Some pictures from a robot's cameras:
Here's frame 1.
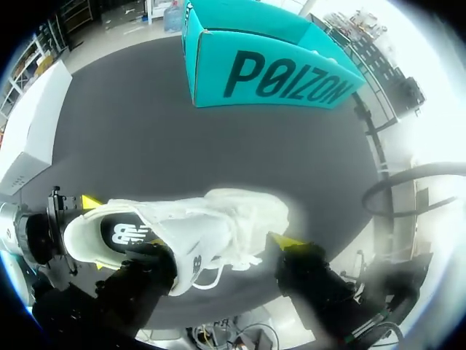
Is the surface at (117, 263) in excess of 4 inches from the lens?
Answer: Yep.
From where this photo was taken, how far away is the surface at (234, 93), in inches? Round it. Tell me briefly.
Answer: 9 inches or so.
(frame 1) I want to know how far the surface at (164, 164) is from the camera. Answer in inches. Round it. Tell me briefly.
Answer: 9 inches from the camera.
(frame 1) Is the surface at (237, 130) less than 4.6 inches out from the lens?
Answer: Nope.
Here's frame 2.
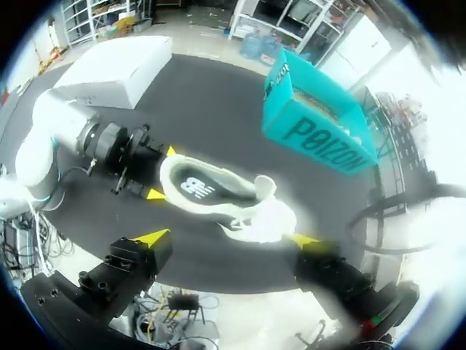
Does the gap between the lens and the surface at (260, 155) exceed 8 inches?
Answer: Yep.
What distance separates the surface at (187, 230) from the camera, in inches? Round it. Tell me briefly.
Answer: Estimated at 11 inches.
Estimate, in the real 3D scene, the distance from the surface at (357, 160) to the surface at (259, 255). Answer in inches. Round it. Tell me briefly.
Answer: Close to 17 inches.
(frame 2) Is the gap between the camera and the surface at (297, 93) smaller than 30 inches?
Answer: Yep.
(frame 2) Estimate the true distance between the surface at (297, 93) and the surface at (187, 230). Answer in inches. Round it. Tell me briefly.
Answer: Approximately 24 inches.
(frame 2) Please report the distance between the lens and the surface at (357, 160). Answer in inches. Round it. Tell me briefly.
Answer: 14 inches or so.
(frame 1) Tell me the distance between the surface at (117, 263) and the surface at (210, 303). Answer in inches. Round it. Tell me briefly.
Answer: 7 inches or so.
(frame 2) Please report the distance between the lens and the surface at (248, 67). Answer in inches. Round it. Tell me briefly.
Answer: Its depth is about 67 inches.
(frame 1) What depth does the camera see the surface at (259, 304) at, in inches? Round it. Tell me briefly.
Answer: Its depth is about 8 inches.
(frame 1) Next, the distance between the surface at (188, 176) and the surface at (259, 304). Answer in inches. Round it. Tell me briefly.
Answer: 11 inches
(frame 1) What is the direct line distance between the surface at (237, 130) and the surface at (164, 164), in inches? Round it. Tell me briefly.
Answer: About 5 inches, straight-line.
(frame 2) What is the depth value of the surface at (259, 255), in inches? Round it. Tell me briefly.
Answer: 12 inches from the camera.
